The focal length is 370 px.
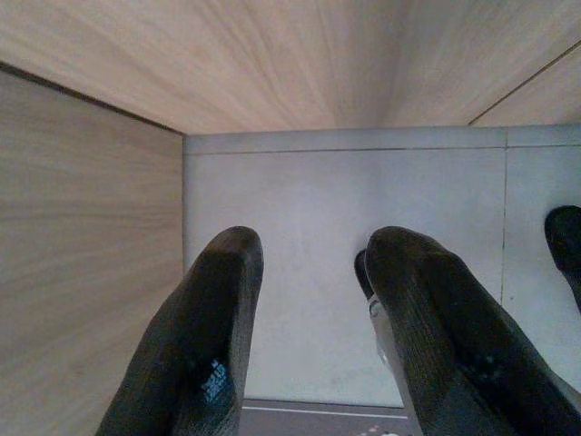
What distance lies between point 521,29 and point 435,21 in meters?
0.069

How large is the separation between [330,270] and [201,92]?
1.326 feet

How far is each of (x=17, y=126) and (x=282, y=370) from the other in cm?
58.8

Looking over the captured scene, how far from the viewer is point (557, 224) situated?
616mm

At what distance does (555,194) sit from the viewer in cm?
62.8

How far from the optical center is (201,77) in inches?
14.95

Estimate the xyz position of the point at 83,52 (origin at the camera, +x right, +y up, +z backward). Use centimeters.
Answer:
(-17.8, 14.0, -31.1)

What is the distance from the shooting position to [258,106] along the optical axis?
1.638 ft

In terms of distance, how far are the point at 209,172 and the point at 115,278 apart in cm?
28.4

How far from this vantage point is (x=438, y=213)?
25.94 inches

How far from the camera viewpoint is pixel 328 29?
275 mm

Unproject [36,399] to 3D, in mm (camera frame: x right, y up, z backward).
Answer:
(-273, -193, -392)

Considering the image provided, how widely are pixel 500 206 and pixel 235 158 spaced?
0.487 m

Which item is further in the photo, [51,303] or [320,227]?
[320,227]

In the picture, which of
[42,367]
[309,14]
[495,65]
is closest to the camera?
[309,14]

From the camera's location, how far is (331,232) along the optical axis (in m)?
0.693

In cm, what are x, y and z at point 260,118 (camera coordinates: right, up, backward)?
(-5.0, 15.2, -56.9)

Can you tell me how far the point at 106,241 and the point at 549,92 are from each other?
580 millimetres

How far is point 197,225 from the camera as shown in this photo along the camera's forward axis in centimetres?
73.4

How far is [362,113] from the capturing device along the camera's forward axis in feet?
1.780

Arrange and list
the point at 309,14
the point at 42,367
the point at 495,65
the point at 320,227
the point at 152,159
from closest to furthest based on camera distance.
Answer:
the point at 309,14
the point at 495,65
the point at 42,367
the point at 152,159
the point at 320,227

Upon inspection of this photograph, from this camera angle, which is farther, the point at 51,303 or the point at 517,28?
the point at 51,303

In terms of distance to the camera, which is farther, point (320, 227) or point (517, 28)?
point (320, 227)
